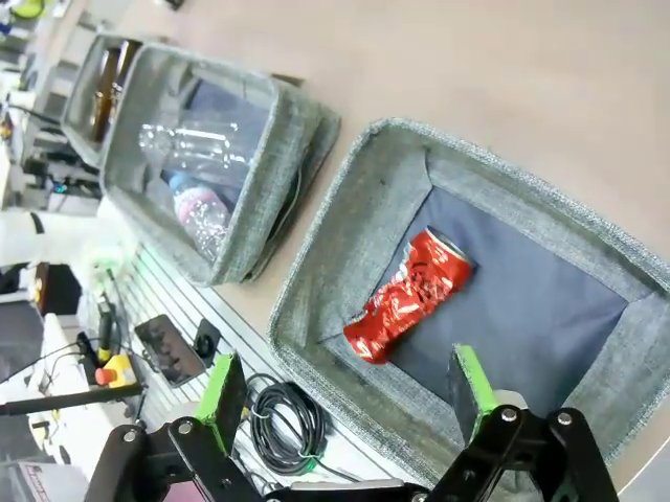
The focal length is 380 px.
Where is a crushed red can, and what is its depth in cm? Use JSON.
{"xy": [436, 269], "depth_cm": 28.6}
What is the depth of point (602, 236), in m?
0.199
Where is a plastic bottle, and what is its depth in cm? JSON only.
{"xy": [201, 211], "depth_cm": 40.4}
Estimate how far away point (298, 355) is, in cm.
32.8
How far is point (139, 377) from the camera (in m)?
0.787
